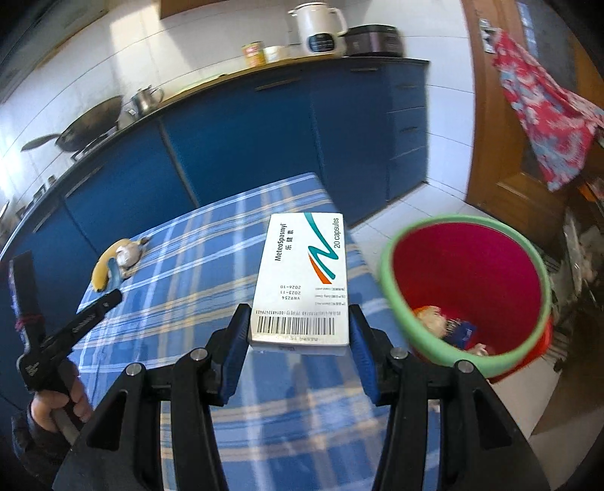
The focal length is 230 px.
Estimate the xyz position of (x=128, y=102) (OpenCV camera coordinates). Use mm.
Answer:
(-788, -676, 672)

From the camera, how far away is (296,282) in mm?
121

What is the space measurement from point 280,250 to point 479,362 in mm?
204

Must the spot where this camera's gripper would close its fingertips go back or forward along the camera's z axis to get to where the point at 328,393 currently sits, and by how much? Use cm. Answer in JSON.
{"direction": "forward", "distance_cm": 2.9}

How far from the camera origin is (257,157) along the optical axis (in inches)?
27.23

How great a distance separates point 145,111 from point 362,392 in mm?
1125

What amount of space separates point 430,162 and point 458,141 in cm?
25.9

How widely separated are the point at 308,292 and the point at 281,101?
710 mm

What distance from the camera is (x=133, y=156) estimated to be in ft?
1.57

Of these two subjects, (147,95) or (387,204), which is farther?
(387,204)

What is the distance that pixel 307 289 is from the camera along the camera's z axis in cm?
11.8

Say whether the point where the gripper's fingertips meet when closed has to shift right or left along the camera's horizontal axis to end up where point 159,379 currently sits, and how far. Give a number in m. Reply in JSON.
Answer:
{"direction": "left", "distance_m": 0.053}

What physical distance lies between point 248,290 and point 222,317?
0.142 feet

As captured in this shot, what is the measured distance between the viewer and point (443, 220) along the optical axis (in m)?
0.31

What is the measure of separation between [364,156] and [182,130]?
2.390ft

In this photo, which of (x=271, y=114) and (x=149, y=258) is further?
(x=271, y=114)

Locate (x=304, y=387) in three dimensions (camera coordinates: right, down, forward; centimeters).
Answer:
(0.3, 11.3, 16.7)

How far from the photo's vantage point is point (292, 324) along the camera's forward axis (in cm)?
10.7

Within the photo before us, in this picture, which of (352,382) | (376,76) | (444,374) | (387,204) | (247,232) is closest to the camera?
(444,374)

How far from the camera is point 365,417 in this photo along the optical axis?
0.14 m

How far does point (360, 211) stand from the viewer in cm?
109.3

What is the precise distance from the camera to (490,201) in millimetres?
918

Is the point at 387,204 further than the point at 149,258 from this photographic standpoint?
Yes

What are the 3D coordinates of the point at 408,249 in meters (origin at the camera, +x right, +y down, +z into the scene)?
(0.159, -0.001, 0.315)

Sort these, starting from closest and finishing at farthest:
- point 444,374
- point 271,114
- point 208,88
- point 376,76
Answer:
1. point 444,374
2. point 208,88
3. point 271,114
4. point 376,76

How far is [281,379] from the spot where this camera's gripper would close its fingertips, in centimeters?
8.9

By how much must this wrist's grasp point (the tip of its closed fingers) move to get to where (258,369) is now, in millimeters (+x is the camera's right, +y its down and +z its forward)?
(-38, 71, 57)
